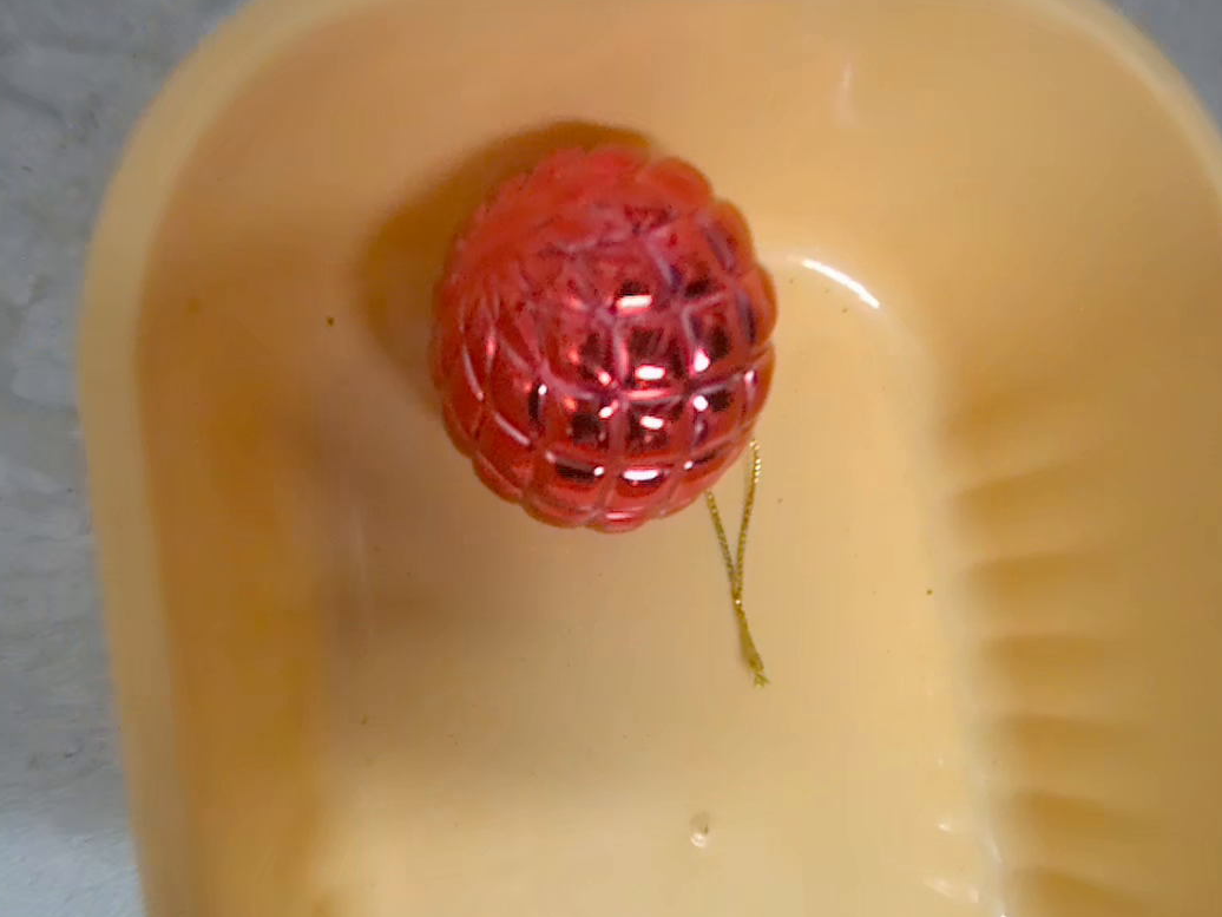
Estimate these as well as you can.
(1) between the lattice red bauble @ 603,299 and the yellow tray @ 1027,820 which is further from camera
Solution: the yellow tray
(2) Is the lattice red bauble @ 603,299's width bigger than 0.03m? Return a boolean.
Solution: true
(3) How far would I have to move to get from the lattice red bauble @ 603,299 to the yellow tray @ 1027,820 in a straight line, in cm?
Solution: approximately 14.5cm
